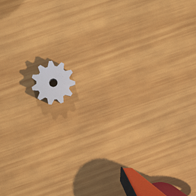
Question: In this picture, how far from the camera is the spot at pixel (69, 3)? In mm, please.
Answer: 347 mm from the camera.

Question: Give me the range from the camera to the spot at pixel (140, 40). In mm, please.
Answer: About 362 mm.

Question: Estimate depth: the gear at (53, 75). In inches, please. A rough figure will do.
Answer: Looks like 13 in.

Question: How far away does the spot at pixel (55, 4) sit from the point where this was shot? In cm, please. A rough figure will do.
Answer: Looks like 34 cm.

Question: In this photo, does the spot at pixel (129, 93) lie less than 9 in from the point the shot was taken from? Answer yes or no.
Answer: No.

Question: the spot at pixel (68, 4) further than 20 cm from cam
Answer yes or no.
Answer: Yes.

